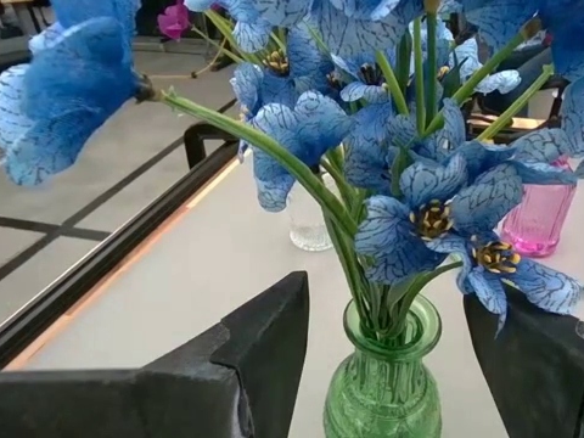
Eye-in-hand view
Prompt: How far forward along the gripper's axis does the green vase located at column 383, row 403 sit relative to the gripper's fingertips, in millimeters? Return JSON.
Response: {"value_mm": 71}

